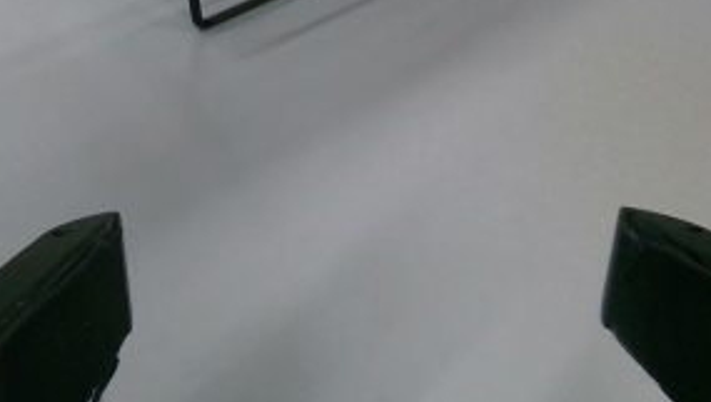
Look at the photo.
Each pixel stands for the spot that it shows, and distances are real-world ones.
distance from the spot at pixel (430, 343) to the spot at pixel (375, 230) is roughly 4.0 centimetres
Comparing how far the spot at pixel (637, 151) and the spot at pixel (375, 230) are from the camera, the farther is the spot at pixel (637, 151).
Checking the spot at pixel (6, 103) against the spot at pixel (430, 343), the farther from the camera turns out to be the spot at pixel (6, 103).
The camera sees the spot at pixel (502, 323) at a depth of 16.6 centimetres.
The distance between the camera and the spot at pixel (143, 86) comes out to 20.0 centimetres.
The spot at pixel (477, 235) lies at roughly 18.3 centimetres from the camera.
